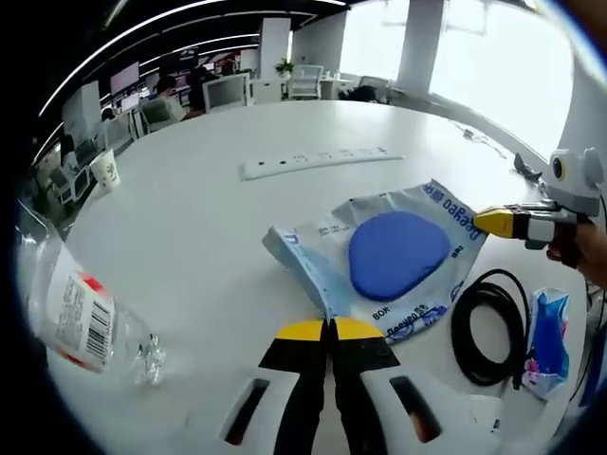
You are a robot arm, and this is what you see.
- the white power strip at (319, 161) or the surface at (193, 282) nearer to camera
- The surface at (193, 282), I think.
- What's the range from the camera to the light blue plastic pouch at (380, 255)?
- About 6.3 inches from the camera.
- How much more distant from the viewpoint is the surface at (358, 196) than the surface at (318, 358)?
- The gap is 6.8 inches.
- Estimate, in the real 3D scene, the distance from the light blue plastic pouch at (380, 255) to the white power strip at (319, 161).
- About 8.0 inches, straight-line.
